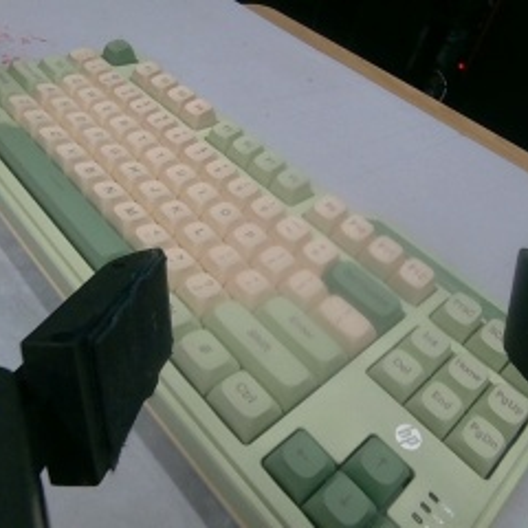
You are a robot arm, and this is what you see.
Pretend the robot grabs the green space bar and brings it to the keyboard near (348, 410). Does the gripper carry it left or right in the frame?

Right.

The keyboard near (348, 410) is fixed in place; which horizontal direction should the Ctrl key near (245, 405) be shifted to reach it?

Right.

Which vertical direction in the image is the green space bar from the keyboard near (348, 410)? Answer up or down.

Up.

To put the Ctrl key at the green space bar, which way in the frame must it move? Answer with up or down.

Up.

Check this for me: is the Ctrl key wider than 5 centimetres?

No.

